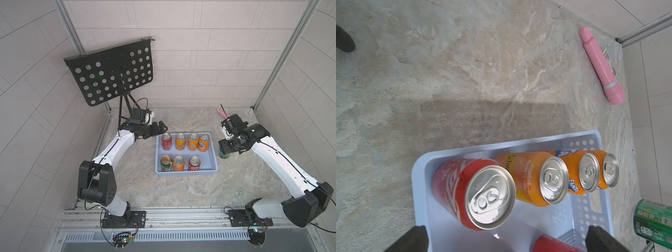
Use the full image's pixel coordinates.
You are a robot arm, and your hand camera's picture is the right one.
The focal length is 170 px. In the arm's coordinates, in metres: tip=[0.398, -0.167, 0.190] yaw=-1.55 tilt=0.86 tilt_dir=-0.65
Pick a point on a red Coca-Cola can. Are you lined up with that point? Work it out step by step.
Red Coca-Cola can: at (470, 194)
Spot straight below the gripper: (464, 209)
Offset right in the image ≈ 0.004 m
Offset up in the image ≈ 0.011 m
Image right, in the arm's axes = (cos(yaw), sin(yaw)) = (cos(-1.55), sin(-1.55)) = (0.021, -1.000)
Image up, in the arm's axes = (-sin(yaw), cos(yaw)) = (1.000, 0.021)
Move = offset right × image right + offset up × image up = 0.004 × (0.021, -1.000) + 0.011 × (1.000, 0.021) = (0.011, -0.004) m
New position = tip + move = (0.398, -0.167) + (0.011, -0.004) = (0.409, -0.171) m
Length of the move = √(0.011² + (-0.004)²) = 0.012 m
Lined up (within 0.02 m)? 0.012 < 0.02, so yes
